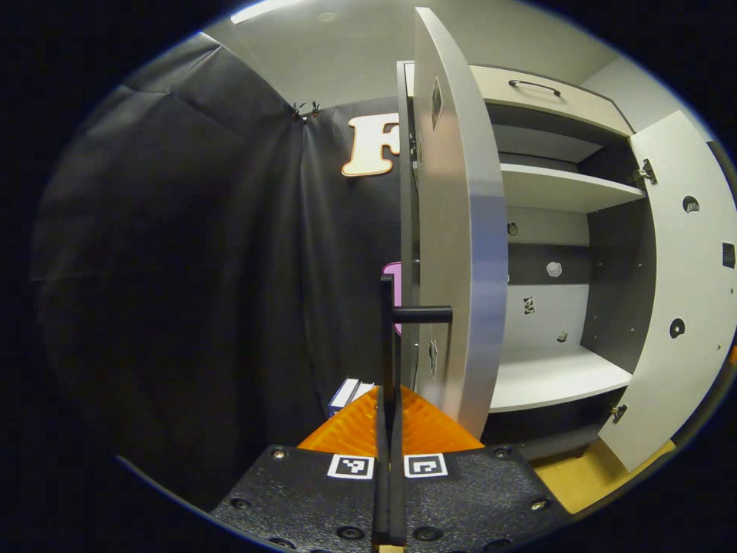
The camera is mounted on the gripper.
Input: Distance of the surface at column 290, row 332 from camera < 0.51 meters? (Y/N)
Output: N.
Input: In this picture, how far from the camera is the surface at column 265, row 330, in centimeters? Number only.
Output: 68.6
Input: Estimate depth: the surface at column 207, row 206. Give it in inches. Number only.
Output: 21.1
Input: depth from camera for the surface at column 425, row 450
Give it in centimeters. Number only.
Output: 6.5
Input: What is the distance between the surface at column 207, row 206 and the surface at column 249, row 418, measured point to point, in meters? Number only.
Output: 0.714
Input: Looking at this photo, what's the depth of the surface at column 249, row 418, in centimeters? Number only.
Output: 58.3
